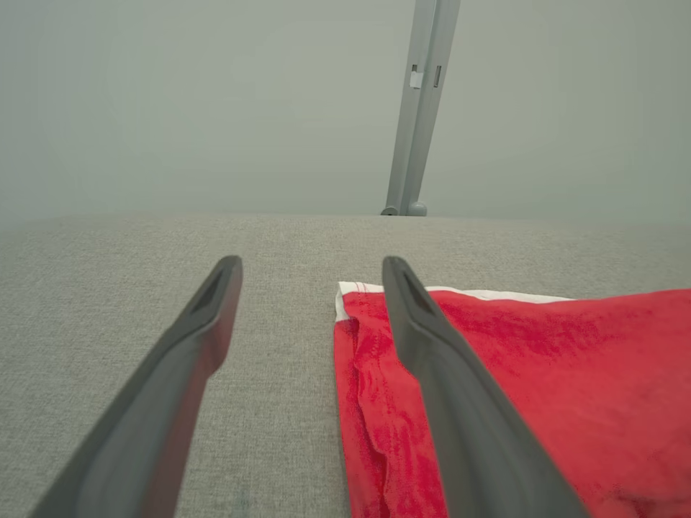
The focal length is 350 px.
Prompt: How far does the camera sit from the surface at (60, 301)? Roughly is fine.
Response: 24 cm

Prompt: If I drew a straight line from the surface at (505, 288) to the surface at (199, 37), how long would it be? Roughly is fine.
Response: 57 cm

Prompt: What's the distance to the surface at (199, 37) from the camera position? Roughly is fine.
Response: 53 cm

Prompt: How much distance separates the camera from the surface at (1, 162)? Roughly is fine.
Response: 59 cm

